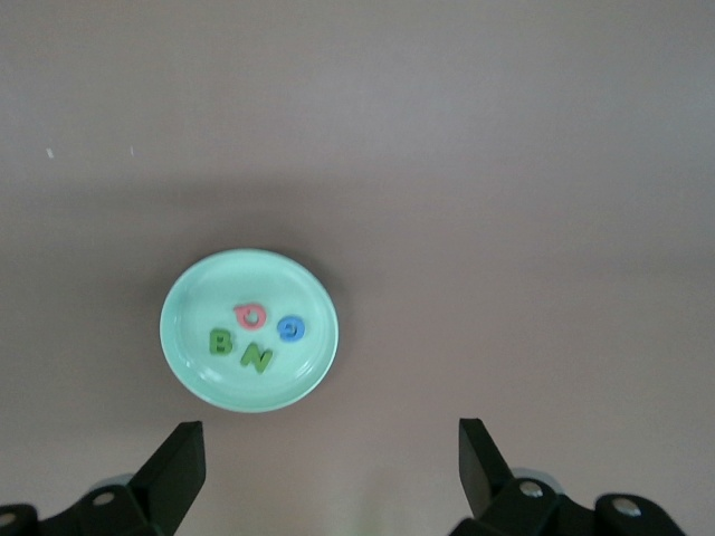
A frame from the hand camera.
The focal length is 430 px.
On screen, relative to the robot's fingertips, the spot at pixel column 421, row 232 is higher.
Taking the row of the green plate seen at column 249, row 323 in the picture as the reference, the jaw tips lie below it.
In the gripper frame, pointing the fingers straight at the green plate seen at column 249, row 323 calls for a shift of 11.5 cm left and 4.2 cm down.
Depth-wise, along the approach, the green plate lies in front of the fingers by 34.1 cm.
